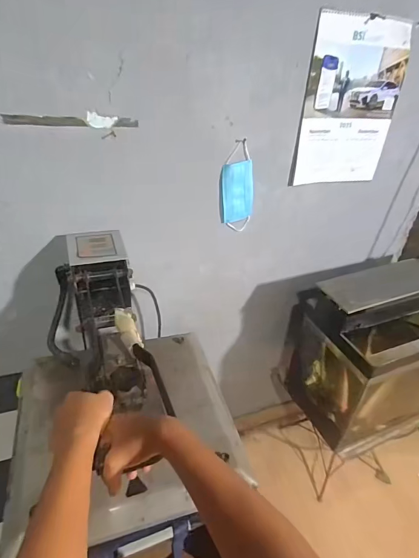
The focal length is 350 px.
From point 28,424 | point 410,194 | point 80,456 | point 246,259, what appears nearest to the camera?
point 80,456

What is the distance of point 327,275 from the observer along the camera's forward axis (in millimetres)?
1584

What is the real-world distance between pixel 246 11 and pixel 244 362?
4.905ft

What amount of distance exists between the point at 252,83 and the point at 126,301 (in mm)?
616

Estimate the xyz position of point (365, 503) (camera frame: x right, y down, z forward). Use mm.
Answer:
(666, 958, 1476)

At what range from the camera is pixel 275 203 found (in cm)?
110.6

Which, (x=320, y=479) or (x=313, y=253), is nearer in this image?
(x=313, y=253)

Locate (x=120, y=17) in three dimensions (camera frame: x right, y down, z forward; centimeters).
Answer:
(-17.9, -52.8, 71.1)

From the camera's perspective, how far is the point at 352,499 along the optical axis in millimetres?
1484

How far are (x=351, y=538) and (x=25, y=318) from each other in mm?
1519

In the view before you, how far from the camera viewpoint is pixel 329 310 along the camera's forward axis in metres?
1.064

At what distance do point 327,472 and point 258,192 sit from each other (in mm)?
1316

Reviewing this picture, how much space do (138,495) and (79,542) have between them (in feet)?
0.758

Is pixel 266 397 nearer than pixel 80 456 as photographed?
No

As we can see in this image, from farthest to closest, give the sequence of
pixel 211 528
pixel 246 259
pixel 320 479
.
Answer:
pixel 320 479 → pixel 246 259 → pixel 211 528

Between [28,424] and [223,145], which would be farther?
[223,145]

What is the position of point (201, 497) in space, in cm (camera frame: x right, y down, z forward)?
(-0.8, 22.3, 35.3)

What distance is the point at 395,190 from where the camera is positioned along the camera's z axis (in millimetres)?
1289

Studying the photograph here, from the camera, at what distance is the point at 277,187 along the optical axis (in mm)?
1063

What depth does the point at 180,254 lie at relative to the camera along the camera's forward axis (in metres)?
1.047

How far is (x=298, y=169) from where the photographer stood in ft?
3.422

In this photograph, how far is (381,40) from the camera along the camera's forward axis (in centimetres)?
92.6

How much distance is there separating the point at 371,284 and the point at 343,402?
1.525 feet
